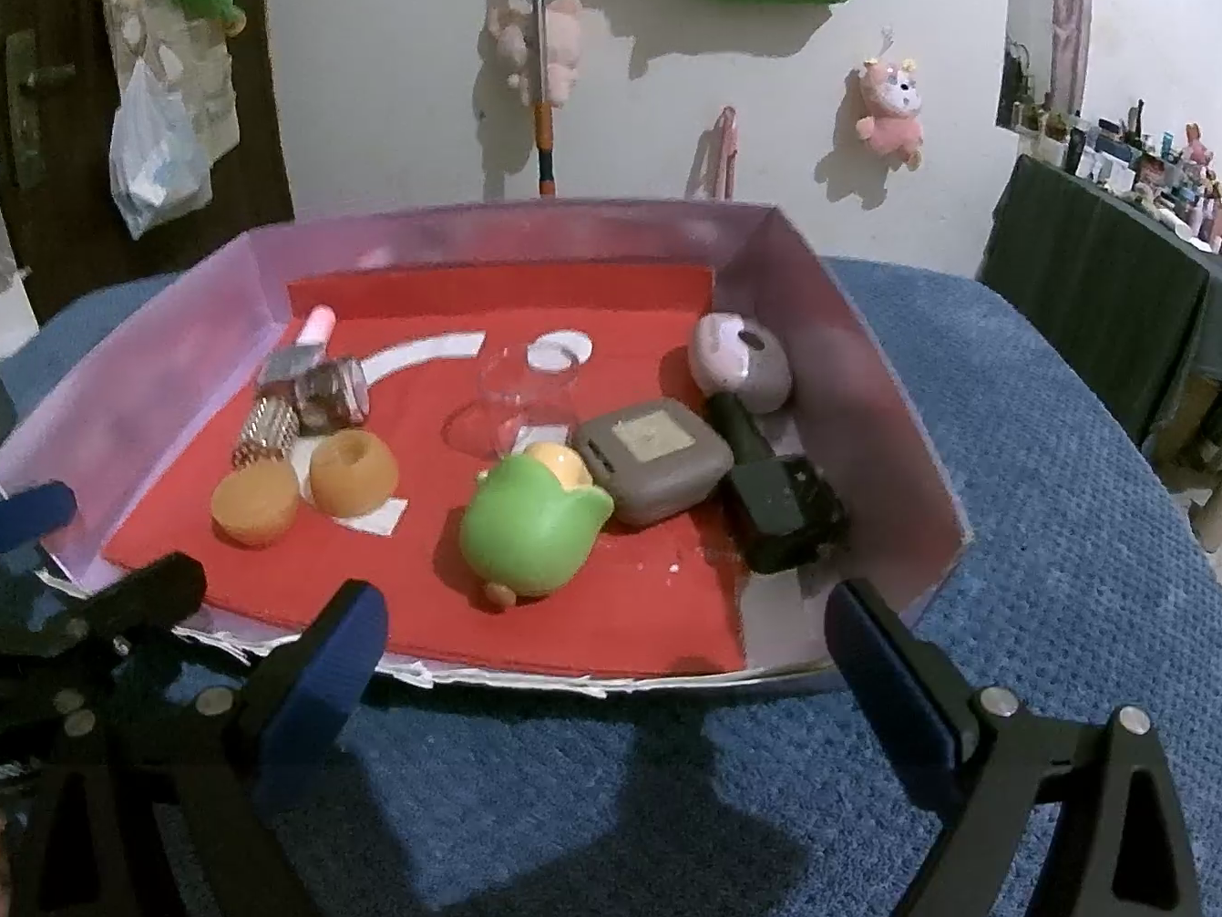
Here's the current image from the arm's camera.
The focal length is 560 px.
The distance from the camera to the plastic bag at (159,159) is sixty-one centimetres.
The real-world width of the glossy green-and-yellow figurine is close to four centimetres.
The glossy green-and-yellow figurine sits fifteen centimetres from the camera.
